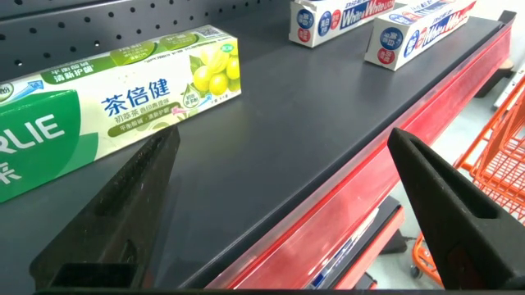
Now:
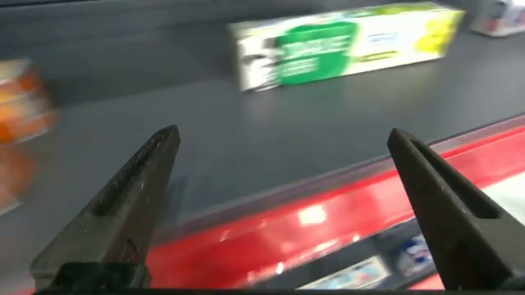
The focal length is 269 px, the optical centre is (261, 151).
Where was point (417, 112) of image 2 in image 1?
[180, 214]
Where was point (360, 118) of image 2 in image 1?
hidden
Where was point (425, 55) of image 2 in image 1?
[219, 96]
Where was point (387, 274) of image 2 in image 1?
out of view
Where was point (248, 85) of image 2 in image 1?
out of view
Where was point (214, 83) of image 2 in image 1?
out of view
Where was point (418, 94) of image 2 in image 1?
[196, 171]
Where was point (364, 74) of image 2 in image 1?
[133, 147]
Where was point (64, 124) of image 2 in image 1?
out of view
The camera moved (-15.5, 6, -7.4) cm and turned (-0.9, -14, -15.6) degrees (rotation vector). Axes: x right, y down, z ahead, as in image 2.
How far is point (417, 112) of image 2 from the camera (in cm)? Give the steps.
In image 1: (180, 214)
Lens distortion: small
With the camera's turn undone = (180, 214) rotated by (0.9, 14, 15.6) degrees = (235, 192)
Shift in x = 235 - 417 = -182 px
Pixels from centre = 235 - 261 = -26 px
Depth = (focal length * move right - pixels from centre * move ahead) / shift = (269 * (-15.5) - (-26) * (-7.4)) / (-182) = (-4169.5 - 192.4) / (-182) = -4361.9 / (-182) = 24.0 cm
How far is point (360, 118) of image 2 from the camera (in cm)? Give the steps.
In image 1: hidden, so can't triangulate
Depth by eye: about 23.1 cm
